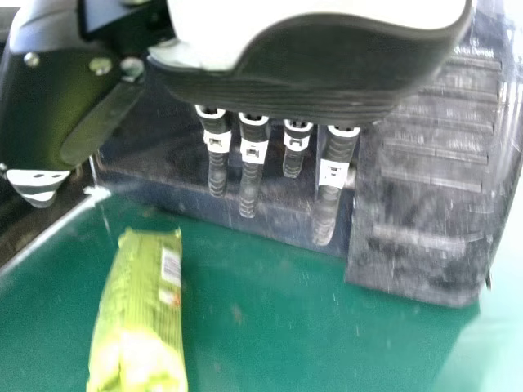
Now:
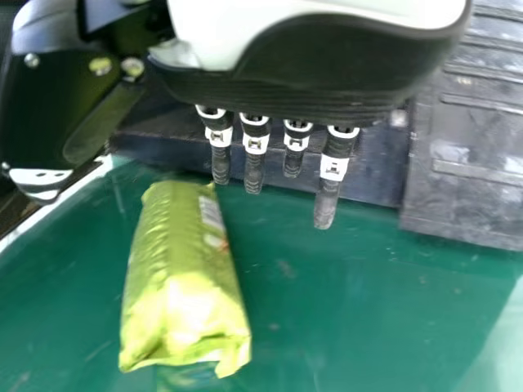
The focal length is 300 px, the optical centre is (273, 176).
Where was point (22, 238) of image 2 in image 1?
[17, 269]
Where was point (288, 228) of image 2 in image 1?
[246, 274]
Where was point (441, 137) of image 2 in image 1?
[380, 207]
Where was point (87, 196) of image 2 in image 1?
[74, 230]
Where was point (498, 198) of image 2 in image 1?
[435, 262]
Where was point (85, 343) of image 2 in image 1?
[69, 367]
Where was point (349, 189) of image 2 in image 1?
[306, 239]
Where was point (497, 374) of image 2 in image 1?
out of view
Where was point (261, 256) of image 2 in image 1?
[218, 300]
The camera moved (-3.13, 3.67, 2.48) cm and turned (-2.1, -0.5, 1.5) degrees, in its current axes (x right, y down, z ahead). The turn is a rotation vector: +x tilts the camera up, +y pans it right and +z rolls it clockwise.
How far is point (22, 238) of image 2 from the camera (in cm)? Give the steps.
Same point in image 1: (17, 269)
Lens distortion: too large to triangulate
Depth by eye: about 20.2 cm
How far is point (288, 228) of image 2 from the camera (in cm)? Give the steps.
Same point in image 1: (246, 274)
Lens distortion: small
Corrected for the turn = (246, 274) rotated by (2.1, 0.5, -1.5) degrees = (251, 263)
Shift in x = 251 - 288 = -37 px
Pixels from centre = 251 - 273 = -22 px
Depth = (focal length * move right - pixels from centre * move ahead) / shift = (300 * (-3.13) - (-22) * 2.48) / (-37) = (-939 - (-54.56)) / (-37) = -884.44 / (-37) = 23.9 cm
